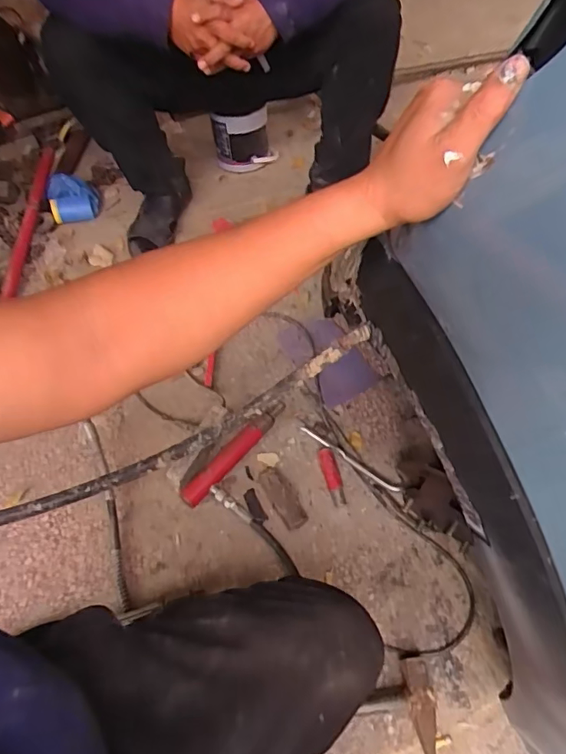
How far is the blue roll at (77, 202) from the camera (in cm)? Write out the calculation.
Endpoints: (47, 198), (100, 199)
Actual size ≈ 14.1 cm
Size in pixels = √((100 − 47)² + (199 − 198)²) = 53 px
Focal length ≈ 510 px
Depth = focal length × actual size ÷ size in pixels = 510 × 14.1 ÷ 53 = 135.7 cm
